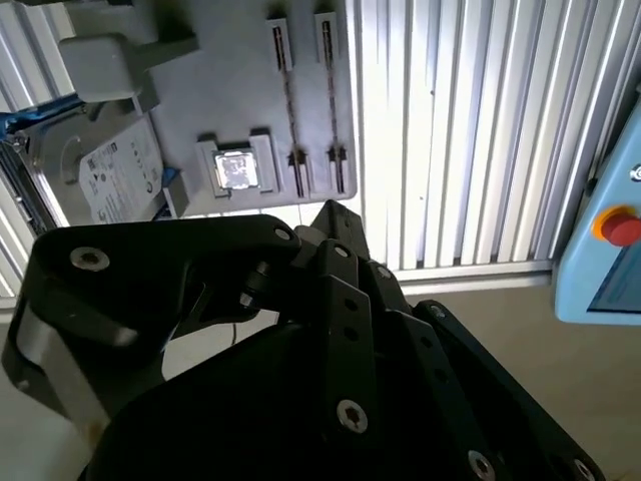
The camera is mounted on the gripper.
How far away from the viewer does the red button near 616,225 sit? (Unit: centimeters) 34.1cm
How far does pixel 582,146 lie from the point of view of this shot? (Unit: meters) 0.359m
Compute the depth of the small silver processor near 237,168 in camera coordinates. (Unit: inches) 13.7in
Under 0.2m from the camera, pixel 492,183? no
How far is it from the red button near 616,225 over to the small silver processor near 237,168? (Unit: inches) 13.1in
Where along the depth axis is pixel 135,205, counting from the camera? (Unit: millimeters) 298mm
